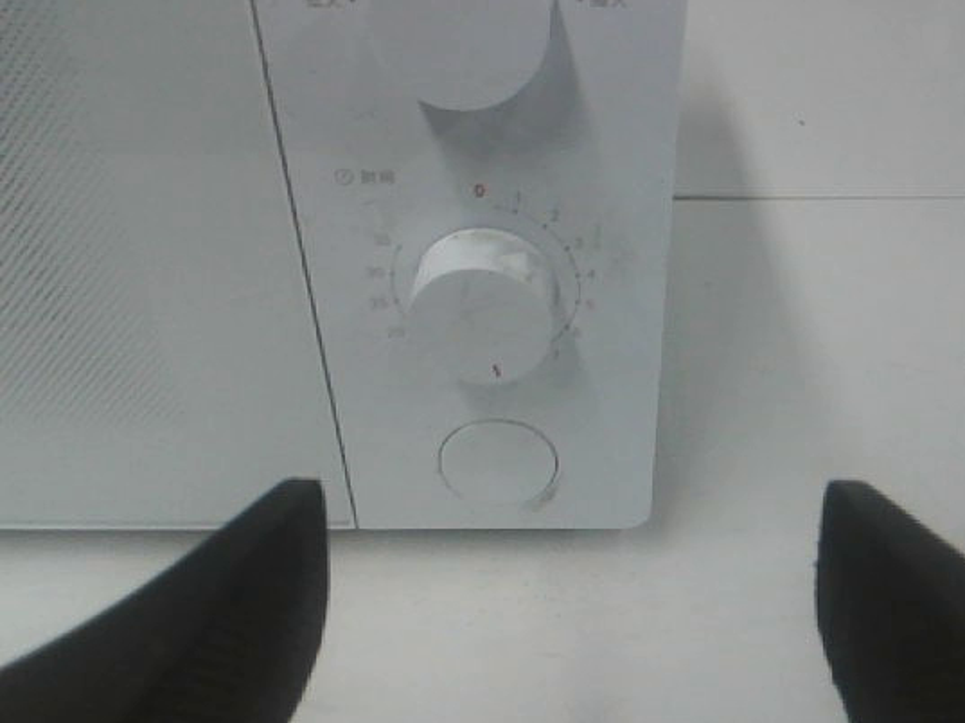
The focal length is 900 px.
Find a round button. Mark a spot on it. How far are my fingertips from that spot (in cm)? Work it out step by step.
Where the fingertips would meet: pixel (576, 541), depth: about 12.0 cm
Round button: pixel (496, 459), depth: about 26.8 cm
Ahead = object depth - fingertip depth = 26.8 - 12.0 = 14.8 cm
Right of the fingertips: about -2.4 cm
Down from the fingertips: about 1.4 cm
Total distance = sqrt(ahead^2 + right^2 + down^2) = sqrt(14.8^2 + (-2.4)^2 + 1.4^2) = 15.1 cm
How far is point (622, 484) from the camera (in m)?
0.274
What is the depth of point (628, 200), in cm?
21.8
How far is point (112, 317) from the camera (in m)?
0.242
